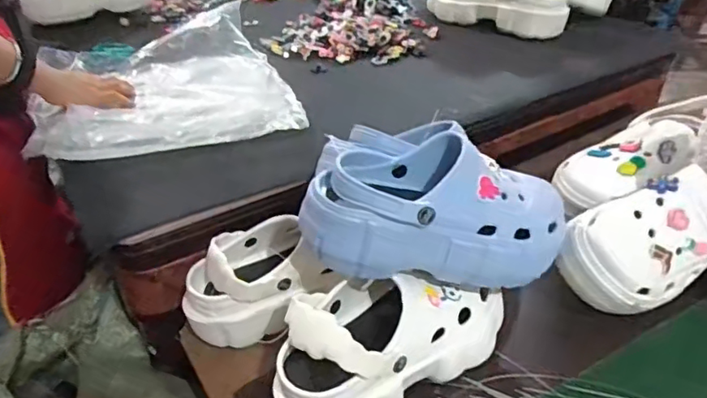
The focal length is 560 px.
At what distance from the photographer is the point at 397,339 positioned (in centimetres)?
48.1

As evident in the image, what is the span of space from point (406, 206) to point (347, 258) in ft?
0.225

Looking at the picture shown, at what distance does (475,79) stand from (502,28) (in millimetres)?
189

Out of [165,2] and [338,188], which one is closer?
[338,188]

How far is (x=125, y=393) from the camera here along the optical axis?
1.819 feet

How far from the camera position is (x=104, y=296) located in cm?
72.5

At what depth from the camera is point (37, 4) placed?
1033mm

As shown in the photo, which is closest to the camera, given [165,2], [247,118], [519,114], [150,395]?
[150,395]

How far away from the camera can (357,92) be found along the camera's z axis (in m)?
0.822

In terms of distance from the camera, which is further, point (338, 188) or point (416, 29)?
point (416, 29)

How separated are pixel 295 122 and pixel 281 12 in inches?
19.45

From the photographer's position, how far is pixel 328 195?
1.680 ft

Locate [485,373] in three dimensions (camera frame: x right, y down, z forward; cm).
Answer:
(12.4, 16.6, 55.2)

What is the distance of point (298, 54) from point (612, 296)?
610mm

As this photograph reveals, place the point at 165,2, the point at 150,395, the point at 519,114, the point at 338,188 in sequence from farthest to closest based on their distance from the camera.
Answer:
the point at 165,2
the point at 519,114
the point at 150,395
the point at 338,188

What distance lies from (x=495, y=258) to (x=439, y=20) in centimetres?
67.0

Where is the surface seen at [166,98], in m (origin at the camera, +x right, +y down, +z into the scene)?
(-0.286, -0.152, 0.827)

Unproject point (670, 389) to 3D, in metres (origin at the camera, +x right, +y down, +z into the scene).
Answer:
(0.288, 0.174, 0.545)

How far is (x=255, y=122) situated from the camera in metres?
0.731

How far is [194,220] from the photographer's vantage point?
1.944 feet

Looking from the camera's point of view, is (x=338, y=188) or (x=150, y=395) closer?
(x=338, y=188)

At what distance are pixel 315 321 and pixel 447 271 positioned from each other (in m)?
0.129

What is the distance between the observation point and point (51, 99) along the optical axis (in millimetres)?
746
